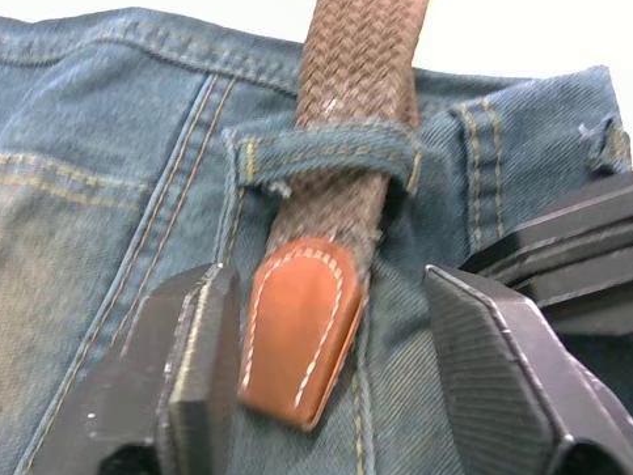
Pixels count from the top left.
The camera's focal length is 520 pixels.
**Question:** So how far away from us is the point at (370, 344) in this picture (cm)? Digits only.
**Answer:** 12.2

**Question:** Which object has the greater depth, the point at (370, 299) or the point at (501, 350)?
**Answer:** point at (370, 299)

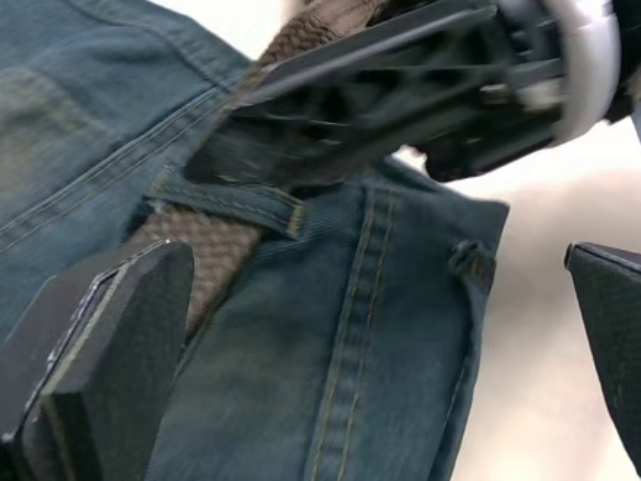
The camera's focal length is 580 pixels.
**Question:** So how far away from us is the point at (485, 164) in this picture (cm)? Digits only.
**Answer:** 17.0

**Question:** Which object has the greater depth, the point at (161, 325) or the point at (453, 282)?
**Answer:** point at (453, 282)

